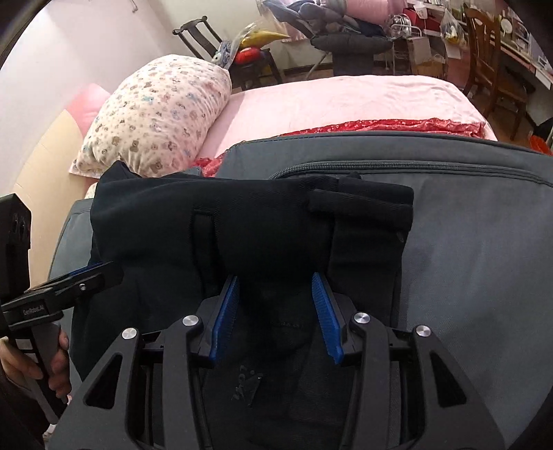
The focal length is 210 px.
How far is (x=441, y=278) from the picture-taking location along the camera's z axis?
11.6 centimetres

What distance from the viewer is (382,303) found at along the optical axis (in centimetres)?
9.5

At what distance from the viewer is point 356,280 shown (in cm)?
9.9

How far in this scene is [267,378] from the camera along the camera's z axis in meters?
0.092

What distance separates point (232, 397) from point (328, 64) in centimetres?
222.4

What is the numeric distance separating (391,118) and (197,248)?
0.682 m

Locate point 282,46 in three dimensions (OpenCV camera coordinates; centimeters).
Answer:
(6.0, -171.8, 149.9)

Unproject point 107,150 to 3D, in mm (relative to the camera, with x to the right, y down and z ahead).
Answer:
(-580, -257, 523)

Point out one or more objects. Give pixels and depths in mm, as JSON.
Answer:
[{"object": "red patterned cloth", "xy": [380, 125], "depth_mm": 521}, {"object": "pants", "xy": [259, 225], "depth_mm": 104}, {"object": "bear-print pillow", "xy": [158, 111], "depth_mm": 563}, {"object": "pink bed sheet", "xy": [328, 100], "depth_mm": 663}]

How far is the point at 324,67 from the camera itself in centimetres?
157.3

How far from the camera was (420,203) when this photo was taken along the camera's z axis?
0.145m

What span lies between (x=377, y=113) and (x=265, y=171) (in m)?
0.586

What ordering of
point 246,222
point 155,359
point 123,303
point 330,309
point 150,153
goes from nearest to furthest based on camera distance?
point 155,359
point 330,309
point 246,222
point 123,303
point 150,153

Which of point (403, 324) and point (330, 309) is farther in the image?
point (403, 324)

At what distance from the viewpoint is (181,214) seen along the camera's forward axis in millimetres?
114

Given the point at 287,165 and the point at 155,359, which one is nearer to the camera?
the point at 155,359

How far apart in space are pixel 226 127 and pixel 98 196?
0.715 metres

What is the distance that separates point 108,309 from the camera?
0.434 feet
